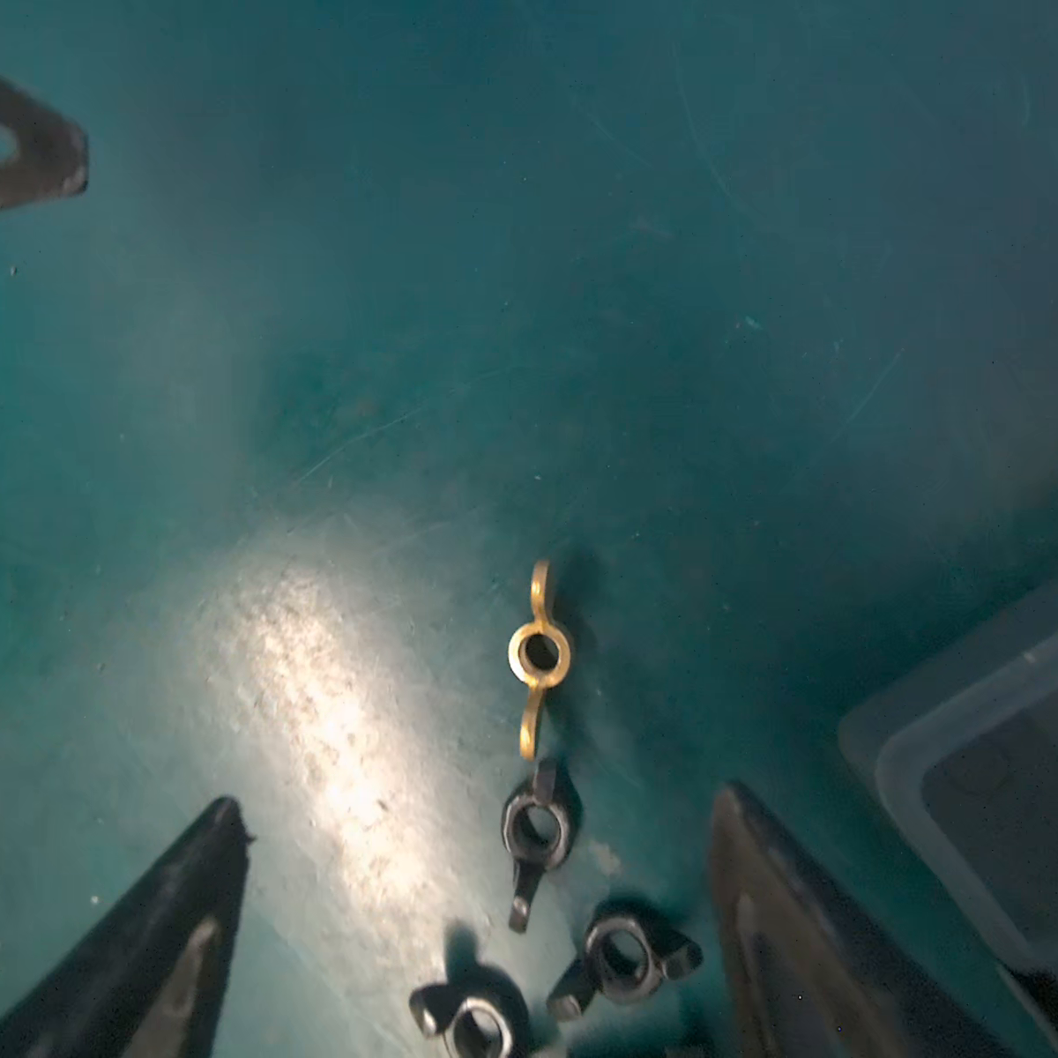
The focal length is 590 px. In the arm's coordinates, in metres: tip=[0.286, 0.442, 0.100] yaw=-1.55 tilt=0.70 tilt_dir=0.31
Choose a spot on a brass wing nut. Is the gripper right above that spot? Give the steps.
Brass wing nut: pixel (538, 653)
Going straight down, the gripper lands at: (535, 762)
Error right in the image: about 0.002 m
Error up in the image: about 0.029 m
Image right, in the arm's axes = (cos(yaw), sin(yaw)) = (cos(-1.55), sin(-1.55)) = (0.021, -1.000)
Image up, in the arm's axes = (-sin(yaw), cos(yaw)) = (1.000, 0.021)
Move = error right * image right + error up * image up = 0.002 * (0.021, -1.000) + 0.029 * (1.000, 0.021) = (0.029, -0.001) m
Goal = tip + move = (0.286, 0.442) + (0.029, -0.001) = (0.315, 0.441) m
Length of the move = sqrt(0.029^2 + (-0.001)^2) = 0.029 m
Lined up (within 0.02 m)? 0.029 >= 0.02, so no
